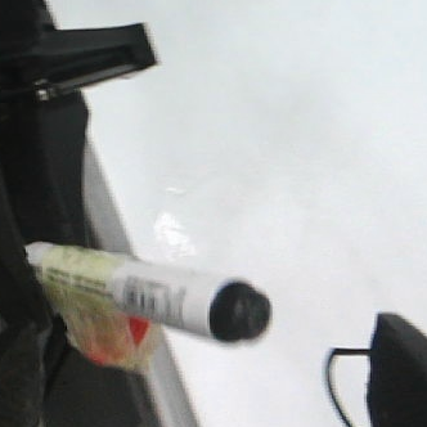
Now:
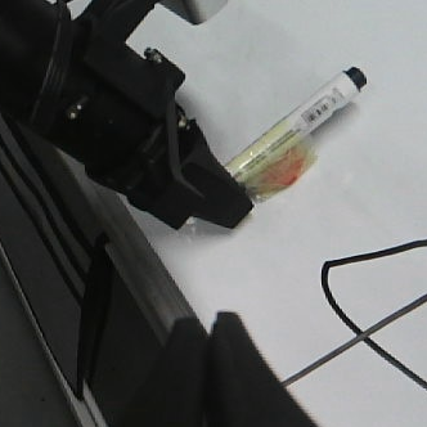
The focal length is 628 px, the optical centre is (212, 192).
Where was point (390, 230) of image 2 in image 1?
hidden
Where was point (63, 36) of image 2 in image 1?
moved
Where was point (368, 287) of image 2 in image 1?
hidden
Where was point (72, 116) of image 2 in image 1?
moved
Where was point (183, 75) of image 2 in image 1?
moved
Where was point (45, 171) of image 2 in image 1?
hidden
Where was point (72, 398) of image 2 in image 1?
hidden
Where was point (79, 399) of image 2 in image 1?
hidden
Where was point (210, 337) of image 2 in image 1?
on the gripper
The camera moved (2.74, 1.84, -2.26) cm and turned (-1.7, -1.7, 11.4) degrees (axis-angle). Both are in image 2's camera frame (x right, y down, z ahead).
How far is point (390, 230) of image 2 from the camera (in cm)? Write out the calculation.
In image 1: hidden, so can't triangulate
Estimated depth ≈ 34.0 cm
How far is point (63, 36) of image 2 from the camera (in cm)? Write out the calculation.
In image 1: it moved, so can't triangulate
Estimated depth ≈ 27.8 cm
